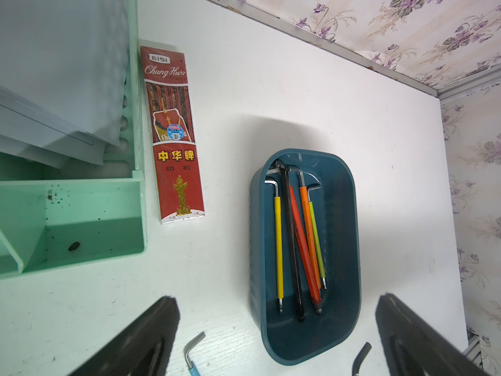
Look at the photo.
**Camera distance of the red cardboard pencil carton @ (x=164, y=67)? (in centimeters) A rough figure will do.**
25

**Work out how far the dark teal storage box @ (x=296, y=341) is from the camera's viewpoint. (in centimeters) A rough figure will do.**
28

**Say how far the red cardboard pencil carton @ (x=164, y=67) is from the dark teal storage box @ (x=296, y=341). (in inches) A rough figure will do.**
14

